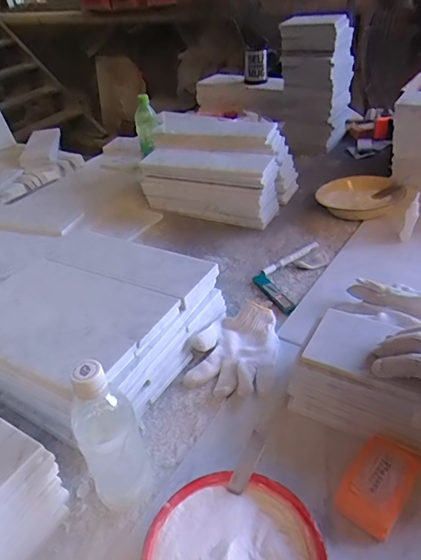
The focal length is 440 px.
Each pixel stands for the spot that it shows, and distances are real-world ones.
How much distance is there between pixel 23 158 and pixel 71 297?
1665 millimetres

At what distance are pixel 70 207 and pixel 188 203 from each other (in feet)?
1.024

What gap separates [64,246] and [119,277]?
6.36 inches

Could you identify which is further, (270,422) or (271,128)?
(271,128)

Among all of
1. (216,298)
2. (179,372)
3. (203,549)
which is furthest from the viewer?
(216,298)

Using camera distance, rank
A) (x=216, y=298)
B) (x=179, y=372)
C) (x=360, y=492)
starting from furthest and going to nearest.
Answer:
(x=216, y=298), (x=179, y=372), (x=360, y=492)

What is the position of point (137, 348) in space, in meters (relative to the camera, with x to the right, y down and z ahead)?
(-0.097, 0.092, 0.594)

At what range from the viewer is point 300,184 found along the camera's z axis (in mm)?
1114

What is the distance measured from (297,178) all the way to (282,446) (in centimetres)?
76.2

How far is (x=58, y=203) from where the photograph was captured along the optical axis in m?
1.137

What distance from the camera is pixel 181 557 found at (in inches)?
16.35

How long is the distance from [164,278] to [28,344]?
220 millimetres

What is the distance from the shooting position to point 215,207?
1.003 metres

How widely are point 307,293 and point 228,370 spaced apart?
0.239m

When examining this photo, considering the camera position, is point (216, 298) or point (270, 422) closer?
point (270, 422)

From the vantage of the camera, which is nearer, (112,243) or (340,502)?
(340,502)

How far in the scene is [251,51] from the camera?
1415 mm

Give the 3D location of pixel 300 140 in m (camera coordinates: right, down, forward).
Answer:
(0.281, -0.436, 1.380)

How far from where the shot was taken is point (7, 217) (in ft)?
3.712

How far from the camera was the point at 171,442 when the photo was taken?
0.576m

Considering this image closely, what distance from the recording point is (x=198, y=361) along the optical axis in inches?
27.33

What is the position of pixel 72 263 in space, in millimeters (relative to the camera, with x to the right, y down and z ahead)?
(-235, -27, 753)

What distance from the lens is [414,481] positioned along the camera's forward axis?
0.475m
